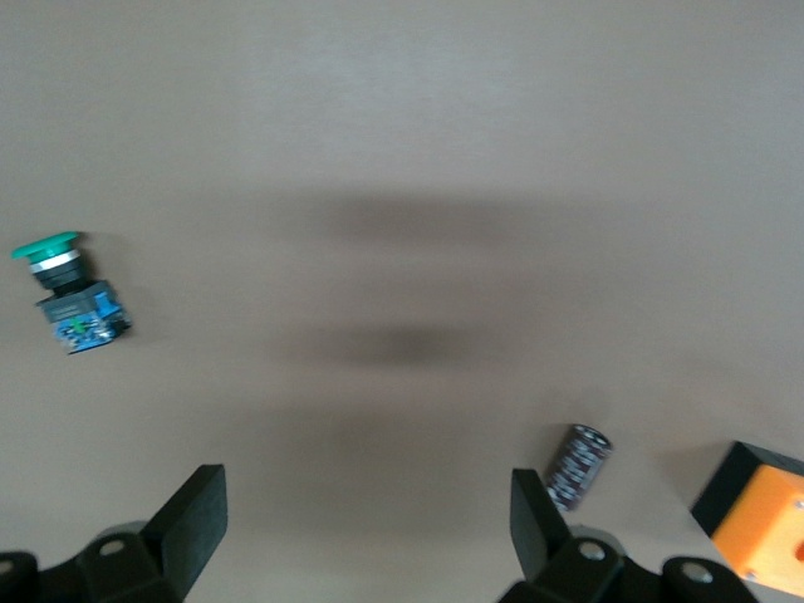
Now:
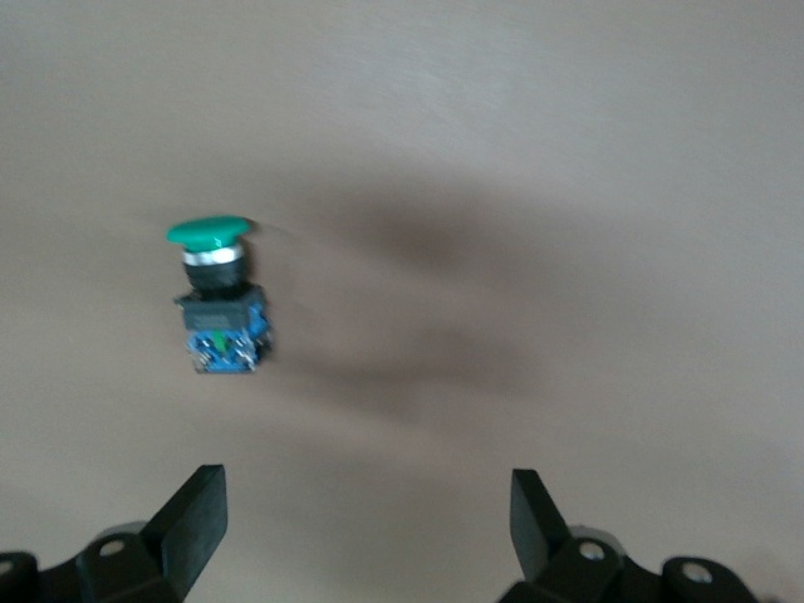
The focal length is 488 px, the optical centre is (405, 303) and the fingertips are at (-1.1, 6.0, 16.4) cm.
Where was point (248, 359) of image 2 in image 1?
[103, 335]
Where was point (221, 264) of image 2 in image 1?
[58, 266]
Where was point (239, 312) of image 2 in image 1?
[83, 299]
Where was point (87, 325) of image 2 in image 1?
out of view
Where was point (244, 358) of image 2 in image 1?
[100, 334]
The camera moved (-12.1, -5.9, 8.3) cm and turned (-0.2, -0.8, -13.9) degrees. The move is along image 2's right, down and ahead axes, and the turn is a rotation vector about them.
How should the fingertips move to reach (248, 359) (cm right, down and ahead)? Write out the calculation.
Same point in image 1: (103, 335)
Lens distortion: small
Without the rotation = (103, 335) rotated by (0.2, 0.8, 13.9) degrees = (114, 261)
Disparity in x = 114 - 248 = -134 px
Pixels from centre = 114 - 405 = -291 px
Depth = (focal length · move right - pixels from centre · move ahead) / disparity = (488 · (-12.1) - (-291) · 8.3) / (-134) = (-5904.8 - (-2415.3)) / (-134) = -3489.5 / (-134) = 26.0 cm
Right of the camera = (x - centre x) · depth / focal length = (248 - 405) · 26.0 / 488 = -8.4 cm
Down from the camera = (y - centre y) · depth / focal length = (359 - 303) · 26.0 / 488 = 3.0 cm
Offset = (right, down, depth) - fingertips = (-8.4, 3.0, 26.0) - (-1.1, 6.0, 16.4) = (-7.3, -3.0, 9.6) cm
Between the fingers? no
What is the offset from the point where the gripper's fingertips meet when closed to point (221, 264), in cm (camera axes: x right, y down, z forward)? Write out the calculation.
Same point in image 1: (58, 266)
Lens distortion: small
Without the rotation = (58, 266) rotated by (0.2, 0.8, 13.9) degrees = (87, 184)
Disparity in x = 87 - 221 = -134 px
Pixels from centre = 87 - 405 = -318 px
Depth = (focal length · move right - pixels from centre · move ahead) / disparity = (488 · (-12.1) - (-318) · 8.3) / (-134) = (-5904.8 - (-2639.4)) / (-134) = -3265.4 / (-134) = 24.4 cm
Right of the camera = (x - centre x) · depth / focal length = (221 - 405) · 24.4 / 488 = -9.2 cm
Down from the camera = (y - centre y) · depth / focal length = (264 - 303) · 24.4 / 488 = -1.9 cm
Offset = (right, down, depth) - fingertips = (-9.2, -1.9, 24.4) - (-1.1, 6.0, 16.4) = (-8.1, -7.9, 8.0) cm
Between the fingers? no
